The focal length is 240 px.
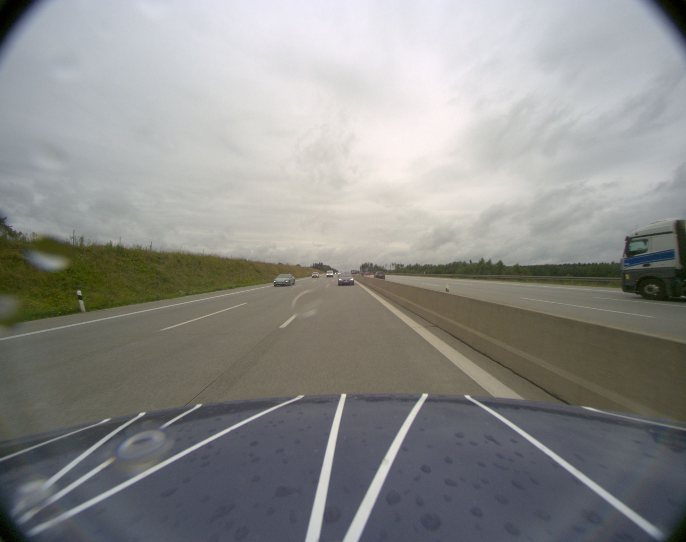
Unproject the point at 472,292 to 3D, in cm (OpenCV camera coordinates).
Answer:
(983, 145, 1845)

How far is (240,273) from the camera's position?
137ft

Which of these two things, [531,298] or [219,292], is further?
[219,292]

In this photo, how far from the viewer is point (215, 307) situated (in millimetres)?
12401

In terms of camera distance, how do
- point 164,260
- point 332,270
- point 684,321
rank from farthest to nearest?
point 332,270
point 164,260
point 684,321

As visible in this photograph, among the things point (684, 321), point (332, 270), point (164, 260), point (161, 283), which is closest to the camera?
point (684, 321)

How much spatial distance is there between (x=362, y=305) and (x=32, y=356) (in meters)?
9.93

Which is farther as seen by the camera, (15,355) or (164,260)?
(164,260)

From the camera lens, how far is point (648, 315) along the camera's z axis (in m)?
8.77

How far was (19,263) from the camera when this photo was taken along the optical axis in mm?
14474

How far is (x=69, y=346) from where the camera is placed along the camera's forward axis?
620cm

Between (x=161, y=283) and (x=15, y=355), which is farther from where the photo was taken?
(x=161, y=283)

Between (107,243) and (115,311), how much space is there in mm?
14093

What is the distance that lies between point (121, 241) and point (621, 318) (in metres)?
34.8

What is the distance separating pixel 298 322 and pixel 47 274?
60.6 ft

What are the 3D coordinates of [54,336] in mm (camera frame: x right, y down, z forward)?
(-8713, 1898, 7253)

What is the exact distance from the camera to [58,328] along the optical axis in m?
8.47

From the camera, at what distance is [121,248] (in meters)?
22.0

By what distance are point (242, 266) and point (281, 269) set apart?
1052 inches

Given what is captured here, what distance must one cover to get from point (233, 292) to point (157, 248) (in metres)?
13.2

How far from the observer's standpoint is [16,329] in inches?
334

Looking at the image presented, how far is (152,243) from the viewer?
27.1 meters

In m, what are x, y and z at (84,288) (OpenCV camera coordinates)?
(-17.44, 0.99, 16.19)
